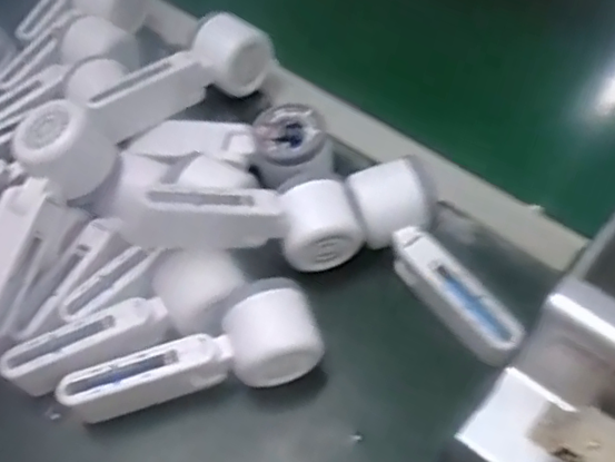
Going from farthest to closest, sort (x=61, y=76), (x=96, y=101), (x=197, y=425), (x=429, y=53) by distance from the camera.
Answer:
(x=429, y=53)
(x=61, y=76)
(x=96, y=101)
(x=197, y=425)

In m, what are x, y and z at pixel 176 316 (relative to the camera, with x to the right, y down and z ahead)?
(-0.089, 0.058, 0.443)

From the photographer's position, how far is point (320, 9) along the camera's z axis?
3.375 ft

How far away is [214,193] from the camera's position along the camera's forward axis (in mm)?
429

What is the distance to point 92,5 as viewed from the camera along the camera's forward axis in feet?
2.065

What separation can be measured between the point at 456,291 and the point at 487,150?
0.833 metres

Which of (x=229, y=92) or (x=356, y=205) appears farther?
(x=229, y=92)

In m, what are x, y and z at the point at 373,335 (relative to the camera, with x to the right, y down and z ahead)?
(0.045, 0.073, 0.457)

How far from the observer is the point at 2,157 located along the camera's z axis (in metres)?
0.497

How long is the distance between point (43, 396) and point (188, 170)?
188 millimetres

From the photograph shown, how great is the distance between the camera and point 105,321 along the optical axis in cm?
42.5

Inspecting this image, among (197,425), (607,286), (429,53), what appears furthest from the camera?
(429,53)

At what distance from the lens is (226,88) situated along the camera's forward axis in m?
0.565

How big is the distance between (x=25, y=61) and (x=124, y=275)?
0.240 metres

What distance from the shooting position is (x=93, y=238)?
46.8 cm

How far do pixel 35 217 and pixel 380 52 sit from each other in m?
0.776

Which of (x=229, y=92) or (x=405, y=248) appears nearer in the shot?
(x=405, y=248)

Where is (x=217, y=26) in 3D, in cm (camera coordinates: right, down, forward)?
(-7.6, -16.9, 56.3)

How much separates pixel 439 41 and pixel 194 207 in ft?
2.608

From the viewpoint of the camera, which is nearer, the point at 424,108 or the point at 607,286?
the point at 607,286

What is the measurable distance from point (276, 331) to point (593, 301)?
185 millimetres

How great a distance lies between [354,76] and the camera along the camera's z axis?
1104mm

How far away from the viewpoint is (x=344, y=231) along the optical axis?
465 mm
